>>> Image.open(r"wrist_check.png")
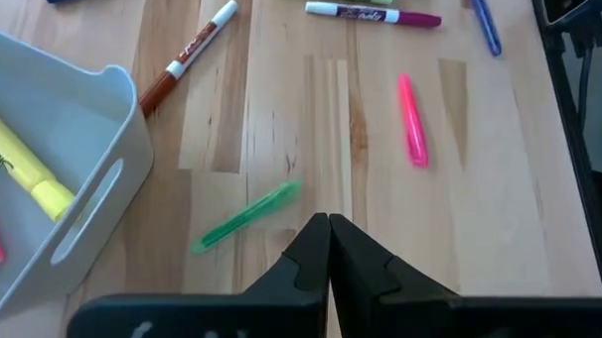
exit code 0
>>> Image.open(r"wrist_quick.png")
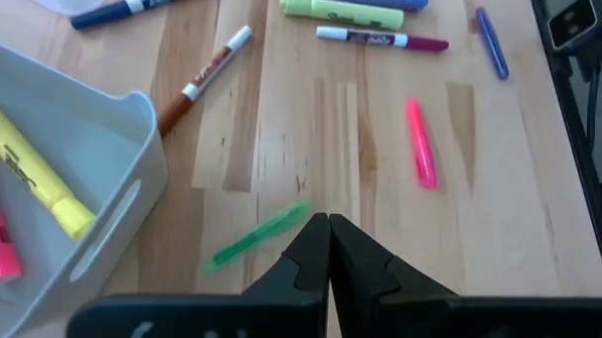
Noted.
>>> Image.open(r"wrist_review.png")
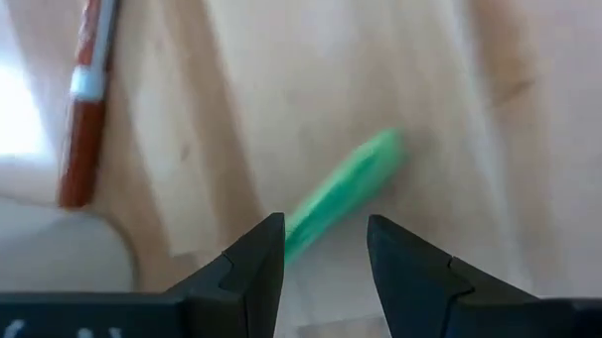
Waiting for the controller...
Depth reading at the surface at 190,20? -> 5.0 inches
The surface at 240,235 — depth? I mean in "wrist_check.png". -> 8.9 inches
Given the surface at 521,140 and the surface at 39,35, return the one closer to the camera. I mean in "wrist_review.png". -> the surface at 521,140
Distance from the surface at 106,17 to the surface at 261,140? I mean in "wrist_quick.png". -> 6.6 inches
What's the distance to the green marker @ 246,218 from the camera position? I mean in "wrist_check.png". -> 9.0 inches
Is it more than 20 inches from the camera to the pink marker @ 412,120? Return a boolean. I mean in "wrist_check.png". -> false
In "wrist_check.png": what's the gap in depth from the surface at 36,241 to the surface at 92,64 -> 1.9 inches
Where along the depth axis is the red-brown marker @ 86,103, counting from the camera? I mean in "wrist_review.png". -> 5.1 inches
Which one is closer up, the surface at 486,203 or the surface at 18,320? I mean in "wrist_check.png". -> the surface at 18,320
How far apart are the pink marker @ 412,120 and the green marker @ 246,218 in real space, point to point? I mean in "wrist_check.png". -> 6.4 inches
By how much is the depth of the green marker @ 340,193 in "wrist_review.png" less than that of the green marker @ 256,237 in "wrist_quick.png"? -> 4.5 inches
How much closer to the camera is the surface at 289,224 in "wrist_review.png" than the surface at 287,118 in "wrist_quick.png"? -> 5.9 inches
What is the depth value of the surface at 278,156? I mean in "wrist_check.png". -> 9.9 inches
